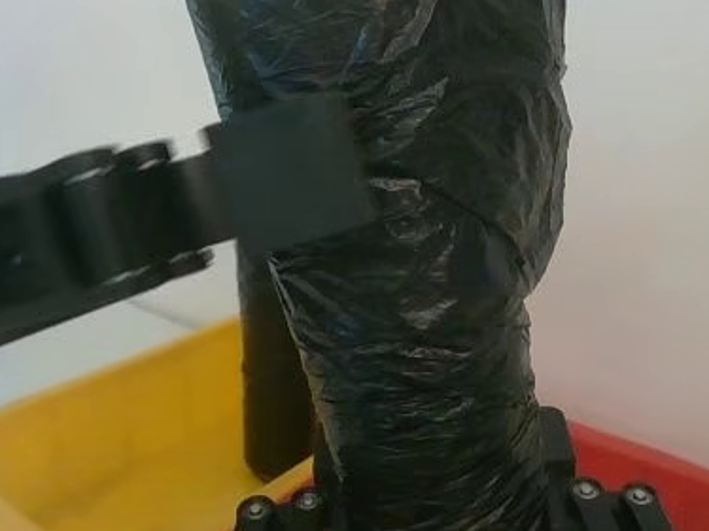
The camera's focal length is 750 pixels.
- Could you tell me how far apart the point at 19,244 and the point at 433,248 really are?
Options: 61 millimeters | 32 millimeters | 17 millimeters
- 61 millimeters
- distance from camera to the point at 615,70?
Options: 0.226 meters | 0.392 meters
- 0.392 meters
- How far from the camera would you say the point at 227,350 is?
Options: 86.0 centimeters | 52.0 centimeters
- 52.0 centimeters
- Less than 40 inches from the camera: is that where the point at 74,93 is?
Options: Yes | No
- Yes
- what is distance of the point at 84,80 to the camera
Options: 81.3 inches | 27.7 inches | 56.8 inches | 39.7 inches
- 27.7 inches
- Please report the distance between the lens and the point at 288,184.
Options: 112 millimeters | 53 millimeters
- 112 millimeters
